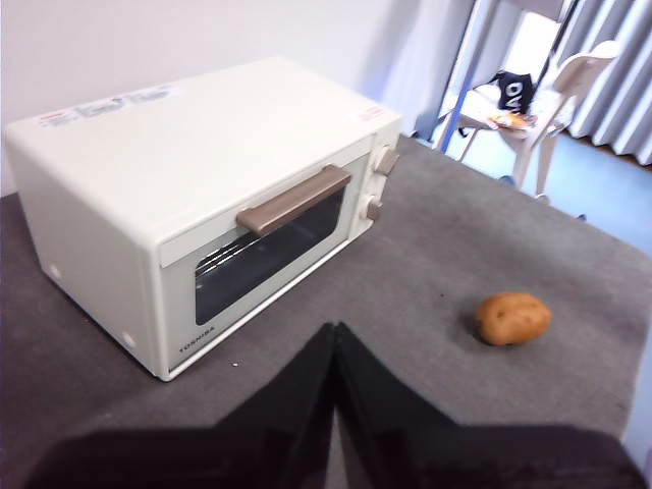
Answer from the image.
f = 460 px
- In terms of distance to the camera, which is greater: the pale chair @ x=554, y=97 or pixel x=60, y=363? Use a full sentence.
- Of the pale chair @ x=554, y=97 and pixel x=60, y=363, the one farther from the camera is the pale chair @ x=554, y=97.
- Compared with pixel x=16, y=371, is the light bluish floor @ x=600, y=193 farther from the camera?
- yep
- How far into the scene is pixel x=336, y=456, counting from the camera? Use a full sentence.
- Measured from the camera, pixel x=336, y=456 is 43.8 centimeters away.
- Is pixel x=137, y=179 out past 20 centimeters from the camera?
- yep
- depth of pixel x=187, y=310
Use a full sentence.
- The camera is separated from pixel x=187, y=310 by 40.6 centimeters.
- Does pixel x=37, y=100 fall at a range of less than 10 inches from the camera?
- nope
